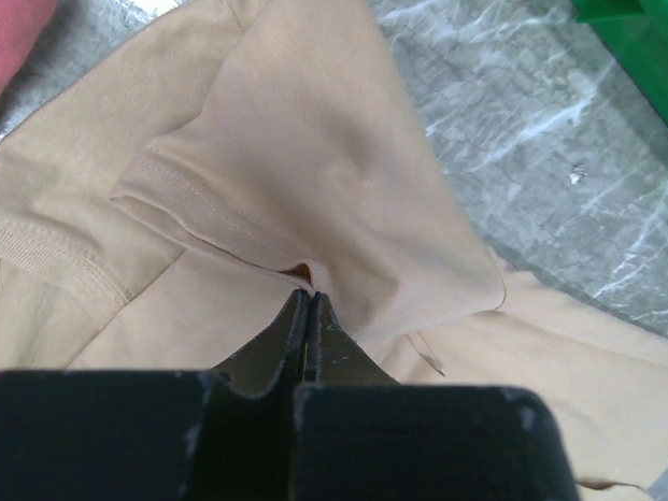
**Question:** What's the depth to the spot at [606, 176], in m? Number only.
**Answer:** 0.268

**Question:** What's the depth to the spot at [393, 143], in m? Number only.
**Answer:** 0.182

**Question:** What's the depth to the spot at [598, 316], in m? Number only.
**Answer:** 0.313

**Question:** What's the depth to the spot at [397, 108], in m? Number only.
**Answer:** 0.179

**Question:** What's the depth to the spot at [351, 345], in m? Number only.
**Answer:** 0.095

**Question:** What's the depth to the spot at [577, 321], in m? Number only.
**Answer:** 0.307

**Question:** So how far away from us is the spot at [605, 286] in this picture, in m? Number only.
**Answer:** 0.311

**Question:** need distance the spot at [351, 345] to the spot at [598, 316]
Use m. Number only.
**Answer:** 0.292

